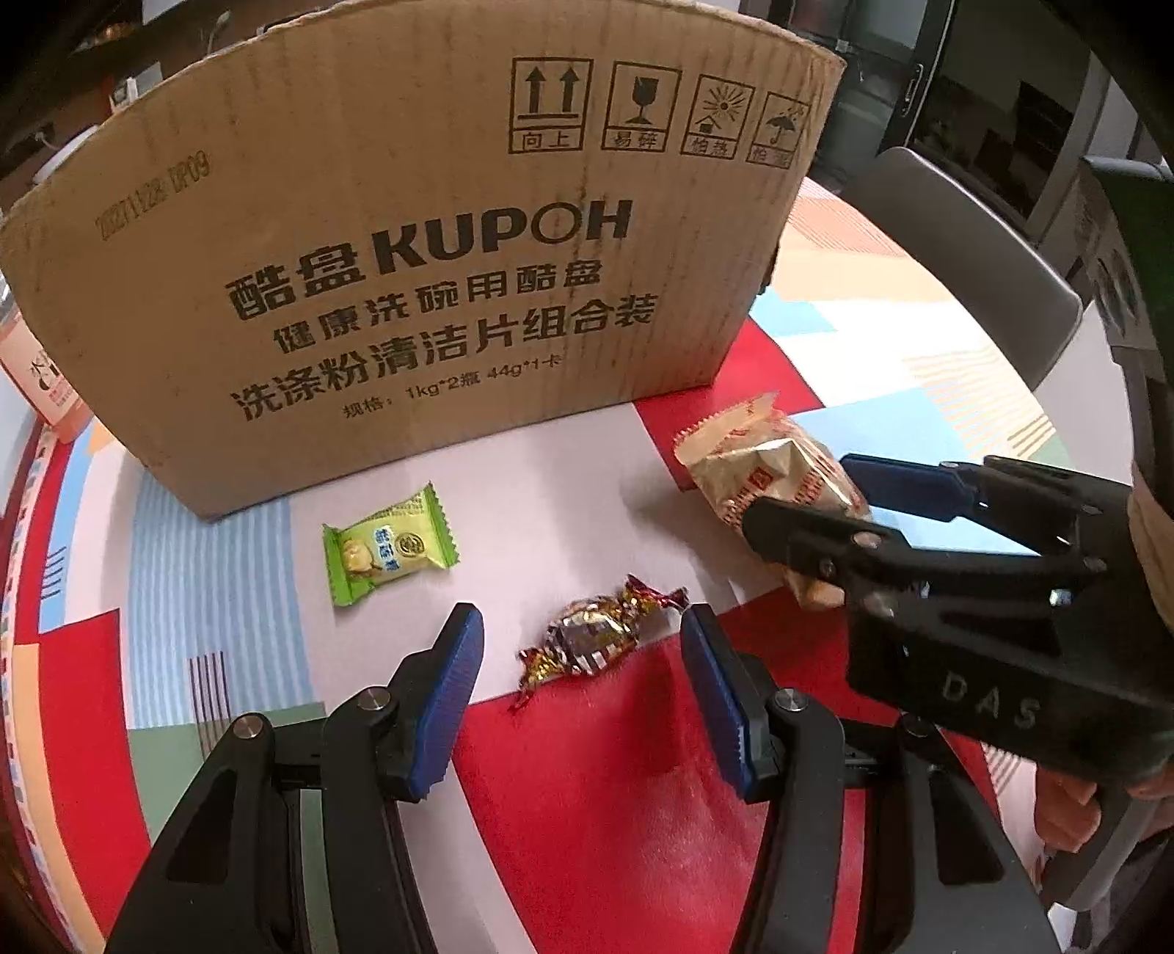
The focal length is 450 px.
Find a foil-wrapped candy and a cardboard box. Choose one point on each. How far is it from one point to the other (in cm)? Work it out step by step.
Foil-wrapped candy: pixel (596, 630), depth ≈ 12.2 cm
Cardboard box: pixel (381, 230), depth ≈ 8.1 cm
Gap in the image plane ≈ 10.8 cm
Depth gap = 12.2 - 8.1 = 4.1 cm
Distance = √(gap in the image plane² + depth gap²) = √(10.8² + 4.1²) = 11.6 cm
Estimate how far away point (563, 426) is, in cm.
17.5
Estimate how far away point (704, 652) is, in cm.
9.6
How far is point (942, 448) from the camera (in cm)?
19.7
